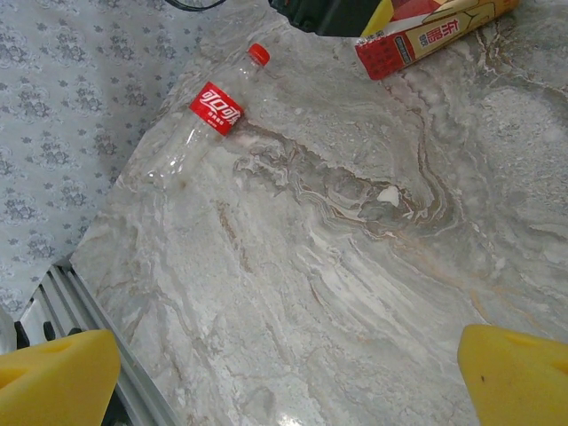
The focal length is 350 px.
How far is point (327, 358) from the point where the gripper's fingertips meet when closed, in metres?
0.215

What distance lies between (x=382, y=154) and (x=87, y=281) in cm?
50.6

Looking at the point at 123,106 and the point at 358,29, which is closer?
the point at 358,29

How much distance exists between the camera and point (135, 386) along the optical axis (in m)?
0.408

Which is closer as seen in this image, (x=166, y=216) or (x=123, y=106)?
(x=166, y=216)

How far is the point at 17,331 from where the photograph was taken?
1.256ft

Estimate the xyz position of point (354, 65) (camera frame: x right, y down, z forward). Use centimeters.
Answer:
(8.1, -17.4, 40.5)

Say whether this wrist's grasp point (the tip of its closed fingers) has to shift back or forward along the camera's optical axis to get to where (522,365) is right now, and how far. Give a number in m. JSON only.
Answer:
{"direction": "back", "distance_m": 0.023}

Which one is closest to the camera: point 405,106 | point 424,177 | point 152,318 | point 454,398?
point 454,398

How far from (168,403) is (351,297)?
0.770ft

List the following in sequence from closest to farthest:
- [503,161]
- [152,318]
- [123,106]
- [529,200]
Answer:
[529,200]
[503,161]
[152,318]
[123,106]

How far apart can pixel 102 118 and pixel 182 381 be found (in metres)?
0.519

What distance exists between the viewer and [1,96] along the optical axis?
1.793 ft

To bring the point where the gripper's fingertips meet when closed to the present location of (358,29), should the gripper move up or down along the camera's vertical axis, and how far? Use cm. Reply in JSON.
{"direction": "up", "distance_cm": 18.0}

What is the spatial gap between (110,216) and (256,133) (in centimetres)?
32.6

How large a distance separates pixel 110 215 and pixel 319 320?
46.5cm

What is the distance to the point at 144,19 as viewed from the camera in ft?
2.147

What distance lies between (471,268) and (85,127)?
67.1 centimetres

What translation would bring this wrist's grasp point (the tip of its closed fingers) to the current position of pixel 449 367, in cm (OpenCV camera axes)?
(11.2, 7.1, 14.2)

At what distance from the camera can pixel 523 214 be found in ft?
0.809

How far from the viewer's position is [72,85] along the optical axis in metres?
0.607

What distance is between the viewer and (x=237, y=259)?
1.283ft

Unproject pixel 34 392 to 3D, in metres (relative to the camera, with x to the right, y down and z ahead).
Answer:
(-0.047, 0.034, 0.065)

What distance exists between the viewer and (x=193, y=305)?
40.1 centimetres

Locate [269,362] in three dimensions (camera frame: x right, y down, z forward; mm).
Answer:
(-15, 137, 317)

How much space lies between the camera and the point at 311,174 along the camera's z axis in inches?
14.85

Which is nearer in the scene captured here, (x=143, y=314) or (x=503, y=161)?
(x=503, y=161)
